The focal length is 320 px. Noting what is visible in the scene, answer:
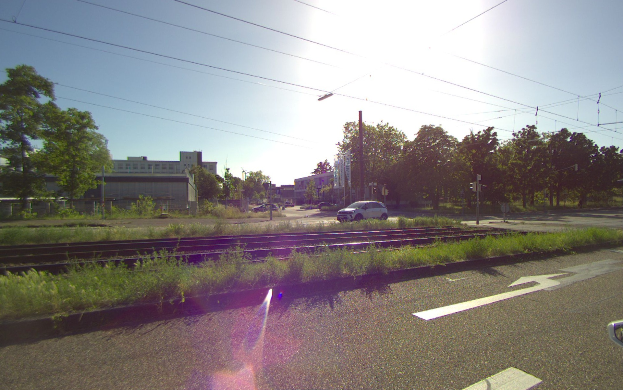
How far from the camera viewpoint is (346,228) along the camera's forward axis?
15097 mm

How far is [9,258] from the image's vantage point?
24.0 ft

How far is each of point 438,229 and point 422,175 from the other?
2970 cm

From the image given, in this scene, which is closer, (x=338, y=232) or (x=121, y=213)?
(x=338, y=232)

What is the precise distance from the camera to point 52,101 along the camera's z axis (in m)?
22.9

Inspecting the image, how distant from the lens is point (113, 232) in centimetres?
1065

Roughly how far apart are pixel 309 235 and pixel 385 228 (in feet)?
14.0

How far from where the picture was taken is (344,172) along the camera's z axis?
63064 millimetres

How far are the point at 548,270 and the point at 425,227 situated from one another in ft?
33.2

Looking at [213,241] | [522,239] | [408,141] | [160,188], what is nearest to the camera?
[522,239]

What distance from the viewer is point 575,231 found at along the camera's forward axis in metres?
11.1

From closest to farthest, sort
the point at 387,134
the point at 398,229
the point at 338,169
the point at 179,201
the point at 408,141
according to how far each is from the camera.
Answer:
the point at 398,229 → the point at 179,201 → the point at 408,141 → the point at 338,169 → the point at 387,134

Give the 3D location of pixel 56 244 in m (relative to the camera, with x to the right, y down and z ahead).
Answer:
(-7.23, 1.27, 8.99)

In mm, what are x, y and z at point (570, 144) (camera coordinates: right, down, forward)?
(45533, -9033, 56707)

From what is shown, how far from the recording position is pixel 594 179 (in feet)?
207

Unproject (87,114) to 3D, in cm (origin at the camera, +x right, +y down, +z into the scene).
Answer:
(-1717, -599, 2420)

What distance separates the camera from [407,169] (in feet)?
161

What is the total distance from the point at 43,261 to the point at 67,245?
236 cm

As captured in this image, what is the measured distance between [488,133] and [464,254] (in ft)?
152

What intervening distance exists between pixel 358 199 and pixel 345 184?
29.1 m

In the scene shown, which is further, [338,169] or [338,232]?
[338,169]

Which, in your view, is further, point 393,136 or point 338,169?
point 393,136

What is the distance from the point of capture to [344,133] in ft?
215
